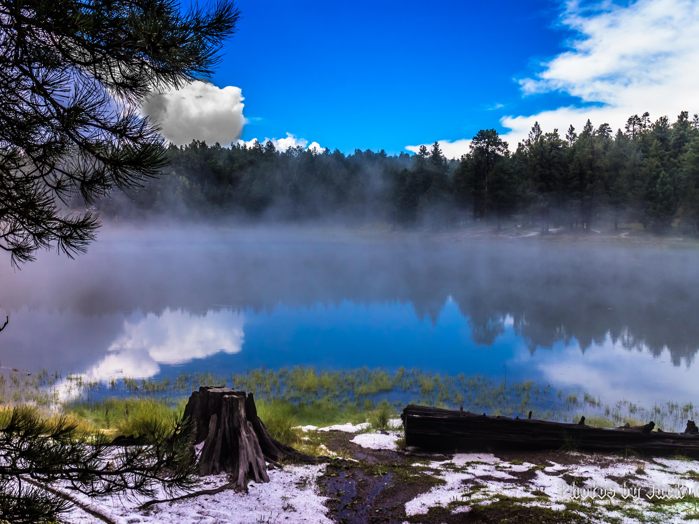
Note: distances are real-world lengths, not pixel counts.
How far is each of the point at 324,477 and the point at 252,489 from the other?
97cm

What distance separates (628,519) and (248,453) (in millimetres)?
4151

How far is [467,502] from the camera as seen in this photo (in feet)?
16.8

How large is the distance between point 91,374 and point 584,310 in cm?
2350

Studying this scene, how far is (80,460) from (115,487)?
0.32 m

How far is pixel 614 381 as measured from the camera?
556 inches

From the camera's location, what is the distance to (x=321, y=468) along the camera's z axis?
6152 mm

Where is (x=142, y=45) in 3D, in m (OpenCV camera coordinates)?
(-1.56, -1.63, 3.46)

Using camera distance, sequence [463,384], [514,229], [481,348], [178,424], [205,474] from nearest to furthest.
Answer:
[178,424] → [205,474] → [463,384] → [481,348] → [514,229]

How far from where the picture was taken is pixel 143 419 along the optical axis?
7.38 m

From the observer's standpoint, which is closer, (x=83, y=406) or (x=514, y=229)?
(x=83, y=406)

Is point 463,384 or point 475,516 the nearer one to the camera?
point 475,516

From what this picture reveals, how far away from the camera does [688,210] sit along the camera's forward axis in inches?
2144

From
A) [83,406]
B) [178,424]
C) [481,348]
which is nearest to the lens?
[178,424]

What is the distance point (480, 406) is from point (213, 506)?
845 cm

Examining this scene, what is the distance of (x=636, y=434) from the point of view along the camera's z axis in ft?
24.2

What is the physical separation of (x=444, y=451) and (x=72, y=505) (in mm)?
5648

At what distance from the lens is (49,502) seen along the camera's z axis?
2.92 meters

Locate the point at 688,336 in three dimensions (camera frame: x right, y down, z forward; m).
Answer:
(14.03, 3.11, 19.64)

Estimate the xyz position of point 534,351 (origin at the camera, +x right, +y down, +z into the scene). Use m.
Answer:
(7.01, 3.41, 17.85)

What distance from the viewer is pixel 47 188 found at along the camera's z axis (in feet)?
17.8

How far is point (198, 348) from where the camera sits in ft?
56.6

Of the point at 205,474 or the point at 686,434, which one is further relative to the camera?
the point at 686,434
